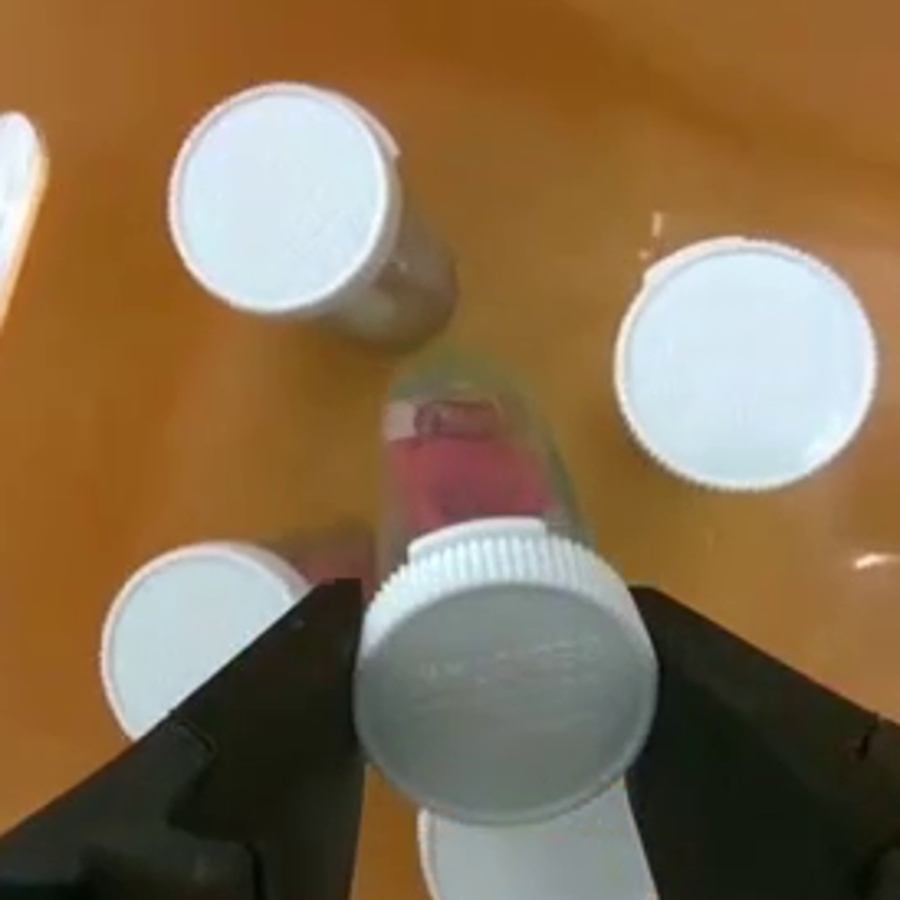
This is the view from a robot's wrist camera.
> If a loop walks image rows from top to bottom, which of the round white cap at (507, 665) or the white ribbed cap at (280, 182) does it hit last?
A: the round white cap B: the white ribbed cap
A
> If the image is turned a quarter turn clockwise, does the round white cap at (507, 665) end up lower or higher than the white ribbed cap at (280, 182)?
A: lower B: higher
A
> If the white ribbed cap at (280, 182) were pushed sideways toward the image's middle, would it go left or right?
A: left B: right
B
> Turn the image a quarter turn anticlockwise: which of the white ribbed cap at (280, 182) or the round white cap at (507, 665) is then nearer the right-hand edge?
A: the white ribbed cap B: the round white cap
B
